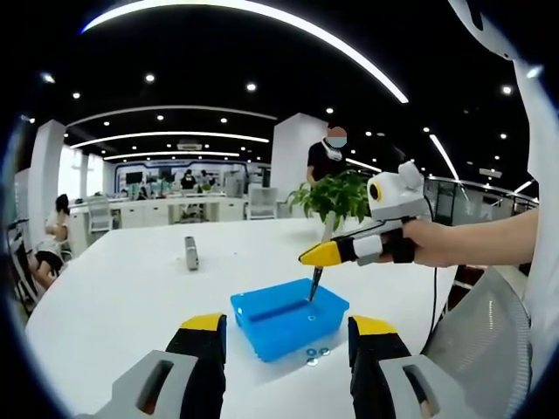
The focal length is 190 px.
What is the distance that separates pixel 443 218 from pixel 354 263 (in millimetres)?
5344

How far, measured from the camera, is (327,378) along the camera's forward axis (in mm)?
182

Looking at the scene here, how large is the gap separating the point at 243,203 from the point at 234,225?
184.5 centimetres

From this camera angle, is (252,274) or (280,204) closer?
(252,274)

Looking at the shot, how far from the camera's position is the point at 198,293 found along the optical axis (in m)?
0.355

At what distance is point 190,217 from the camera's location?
390.7cm

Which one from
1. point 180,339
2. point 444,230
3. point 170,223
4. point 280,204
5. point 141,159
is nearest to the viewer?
point 180,339

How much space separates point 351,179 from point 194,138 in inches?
210.08

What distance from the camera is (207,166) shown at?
478.7 centimetres

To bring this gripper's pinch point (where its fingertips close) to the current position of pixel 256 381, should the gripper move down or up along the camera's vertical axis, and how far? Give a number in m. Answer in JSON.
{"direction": "down", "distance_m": 0.137}

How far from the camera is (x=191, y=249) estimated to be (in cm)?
44.5

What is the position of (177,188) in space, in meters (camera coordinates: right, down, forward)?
(-3.258, -1.154, 4.547)

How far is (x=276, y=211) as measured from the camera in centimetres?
309.0

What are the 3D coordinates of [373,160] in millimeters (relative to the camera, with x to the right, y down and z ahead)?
(2352, -1937, 4577)

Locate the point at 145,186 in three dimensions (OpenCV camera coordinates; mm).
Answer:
(-4366, -1281, 4195)

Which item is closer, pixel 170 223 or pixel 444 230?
pixel 444 230

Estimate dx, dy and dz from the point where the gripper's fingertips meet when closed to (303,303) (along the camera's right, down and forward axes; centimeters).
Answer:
(2.4, 9.4, 24.0)

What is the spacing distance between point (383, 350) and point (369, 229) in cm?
20.2

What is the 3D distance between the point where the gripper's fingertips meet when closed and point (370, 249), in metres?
0.122

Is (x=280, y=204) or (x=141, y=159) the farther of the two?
(x=141, y=159)

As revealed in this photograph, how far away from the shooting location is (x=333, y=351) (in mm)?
233

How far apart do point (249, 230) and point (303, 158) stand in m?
2.575

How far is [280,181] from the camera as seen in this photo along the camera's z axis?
11.824 feet

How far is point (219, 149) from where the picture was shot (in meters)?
4.769

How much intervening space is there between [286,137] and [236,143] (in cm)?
212.7

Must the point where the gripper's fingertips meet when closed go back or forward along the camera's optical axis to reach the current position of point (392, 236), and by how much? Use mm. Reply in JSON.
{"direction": "forward", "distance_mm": 80}

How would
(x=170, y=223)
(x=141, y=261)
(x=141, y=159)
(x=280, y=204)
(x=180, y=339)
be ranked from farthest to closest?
1. (x=141, y=159)
2. (x=280, y=204)
3. (x=170, y=223)
4. (x=141, y=261)
5. (x=180, y=339)
